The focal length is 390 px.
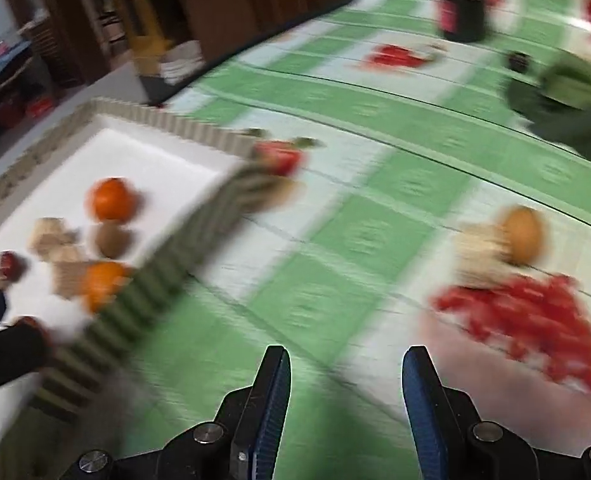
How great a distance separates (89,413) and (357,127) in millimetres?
243

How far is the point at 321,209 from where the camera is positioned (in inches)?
8.62

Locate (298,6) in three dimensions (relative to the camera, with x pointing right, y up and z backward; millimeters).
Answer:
(-12, 856, -1254)

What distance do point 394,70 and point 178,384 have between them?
30.1 cm

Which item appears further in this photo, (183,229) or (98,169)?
(98,169)

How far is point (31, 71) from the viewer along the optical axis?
9.202 ft

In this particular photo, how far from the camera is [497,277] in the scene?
0.471ft

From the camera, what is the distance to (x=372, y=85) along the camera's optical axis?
0.30 m

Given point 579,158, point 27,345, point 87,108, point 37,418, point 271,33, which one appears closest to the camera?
point 27,345

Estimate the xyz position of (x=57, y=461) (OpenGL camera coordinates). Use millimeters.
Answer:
(-124, -107, -147)

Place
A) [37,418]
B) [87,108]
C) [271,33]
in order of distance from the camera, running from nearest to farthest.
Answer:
[37,418] → [87,108] → [271,33]

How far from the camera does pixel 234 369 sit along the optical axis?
0.17 m

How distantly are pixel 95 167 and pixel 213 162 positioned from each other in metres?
0.13

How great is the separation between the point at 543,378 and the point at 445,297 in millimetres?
57

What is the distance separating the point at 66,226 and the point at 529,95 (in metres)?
0.36

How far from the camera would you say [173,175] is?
26.5 cm

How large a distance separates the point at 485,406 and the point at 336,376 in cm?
6.2

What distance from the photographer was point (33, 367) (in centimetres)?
11.2

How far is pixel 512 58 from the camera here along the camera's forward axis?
11.13 inches

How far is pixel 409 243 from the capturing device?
189mm

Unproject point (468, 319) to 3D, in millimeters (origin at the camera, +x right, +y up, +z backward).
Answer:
(74, -34, -155)

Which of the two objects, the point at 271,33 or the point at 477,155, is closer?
the point at 477,155

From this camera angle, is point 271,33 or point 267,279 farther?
point 271,33
